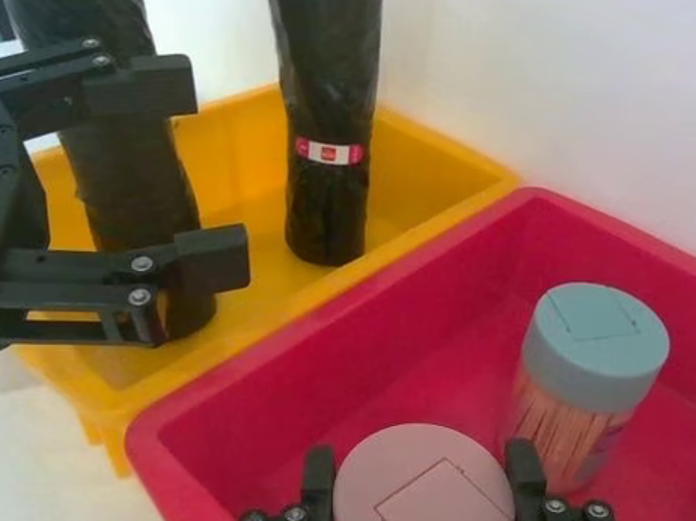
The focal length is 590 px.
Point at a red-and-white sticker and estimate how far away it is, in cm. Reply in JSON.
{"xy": [324, 154], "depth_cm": 29.4}
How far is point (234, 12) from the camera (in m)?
0.410
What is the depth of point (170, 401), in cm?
18.8
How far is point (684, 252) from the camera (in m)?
0.272
